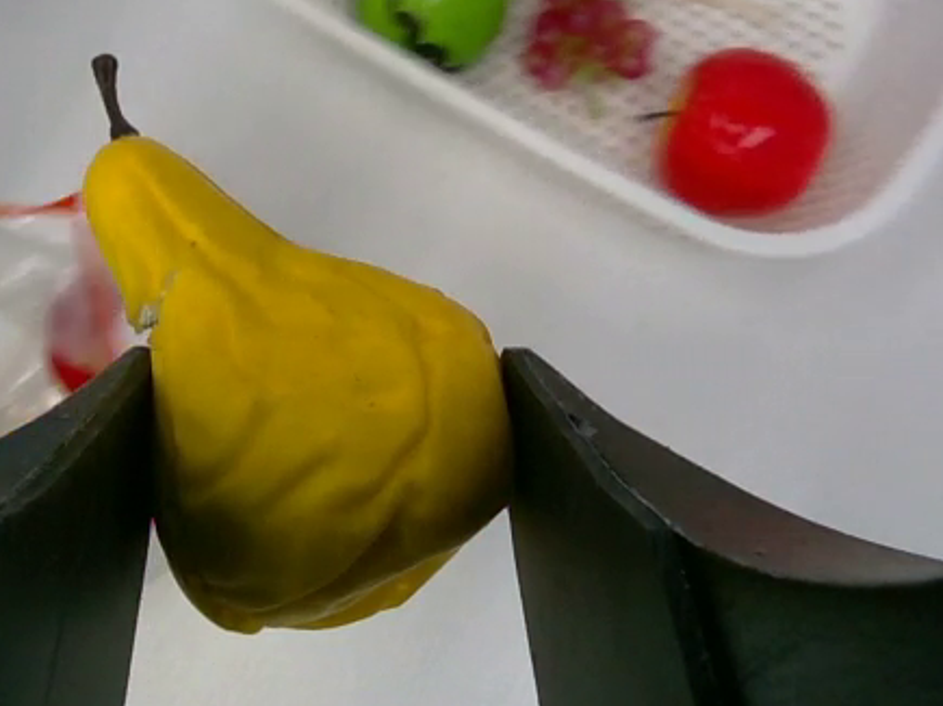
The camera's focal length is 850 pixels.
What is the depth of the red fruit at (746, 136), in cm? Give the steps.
Physical size: about 6.9 cm
Edge pixels: (676, 104), (817, 170)
Apparent size = sqrt((817 - 676)^2 + (170 - 104)^2) = 156 px
Distance = focal length * physical size / apparent size = 850 * 6.9 / 156 = 37.6 cm
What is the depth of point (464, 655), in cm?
40.9
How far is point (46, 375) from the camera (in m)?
0.459
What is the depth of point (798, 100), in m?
0.385
